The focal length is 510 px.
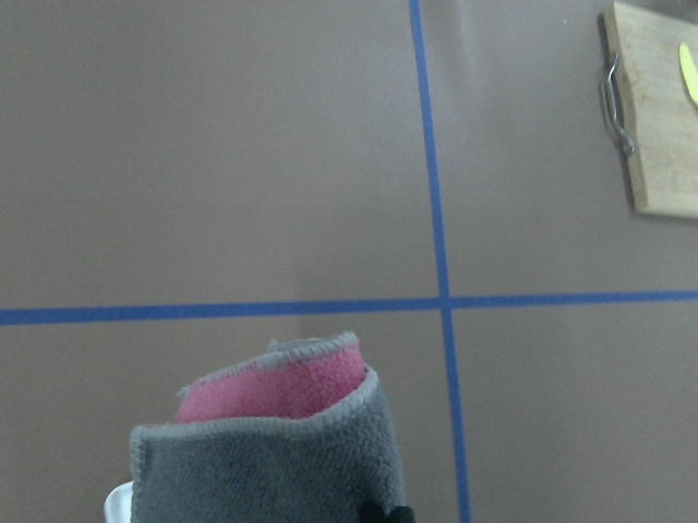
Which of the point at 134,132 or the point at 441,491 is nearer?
the point at 134,132

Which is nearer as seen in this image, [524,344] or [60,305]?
[60,305]

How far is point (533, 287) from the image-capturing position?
0.510m

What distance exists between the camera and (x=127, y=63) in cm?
40.6

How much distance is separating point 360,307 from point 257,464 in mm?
271

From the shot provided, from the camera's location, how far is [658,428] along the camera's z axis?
0.531 m

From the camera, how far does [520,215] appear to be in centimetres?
52.4

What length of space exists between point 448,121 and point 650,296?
300 mm

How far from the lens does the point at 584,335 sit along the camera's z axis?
521 millimetres

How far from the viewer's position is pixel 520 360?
486mm

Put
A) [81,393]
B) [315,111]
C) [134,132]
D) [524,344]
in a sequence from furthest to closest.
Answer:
[524,344] > [315,111] > [134,132] > [81,393]

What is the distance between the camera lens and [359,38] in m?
0.497

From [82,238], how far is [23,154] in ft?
0.240

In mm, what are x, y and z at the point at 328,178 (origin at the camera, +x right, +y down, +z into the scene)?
(-18, -77, 451)

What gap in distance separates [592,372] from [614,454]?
8.3 cm

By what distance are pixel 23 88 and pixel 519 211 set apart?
0.450 meters

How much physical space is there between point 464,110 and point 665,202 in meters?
0.268

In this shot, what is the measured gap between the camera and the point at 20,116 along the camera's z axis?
368 millimetres

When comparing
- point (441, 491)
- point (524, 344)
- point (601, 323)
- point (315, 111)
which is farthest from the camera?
point (601, 323)

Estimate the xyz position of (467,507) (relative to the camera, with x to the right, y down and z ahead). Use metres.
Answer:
(0.100, 0.207, 0.432)

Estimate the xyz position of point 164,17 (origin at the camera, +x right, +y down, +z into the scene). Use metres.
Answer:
(-0.156, -0.208, 0.426)

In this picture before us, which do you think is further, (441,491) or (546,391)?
(546,391)

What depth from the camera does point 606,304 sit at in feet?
1.771
